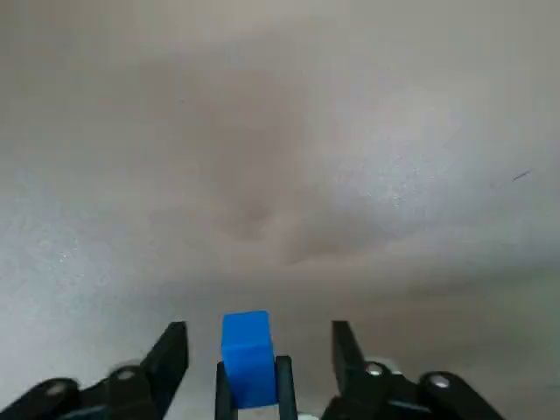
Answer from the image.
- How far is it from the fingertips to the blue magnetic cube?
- roughly 3.2 cm
